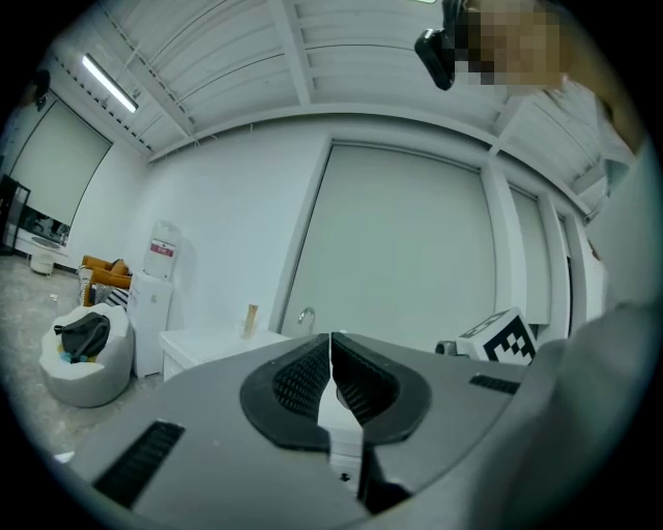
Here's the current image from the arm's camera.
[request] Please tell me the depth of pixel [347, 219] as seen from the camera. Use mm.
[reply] 1101 millimetres.
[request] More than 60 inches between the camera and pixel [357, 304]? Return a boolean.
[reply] False
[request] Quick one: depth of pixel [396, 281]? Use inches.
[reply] 37.4 inches.
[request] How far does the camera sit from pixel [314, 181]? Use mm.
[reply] 1124 millimetres.
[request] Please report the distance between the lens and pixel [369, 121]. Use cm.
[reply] 116.6 centimetres.
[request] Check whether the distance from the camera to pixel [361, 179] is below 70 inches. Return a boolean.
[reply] True
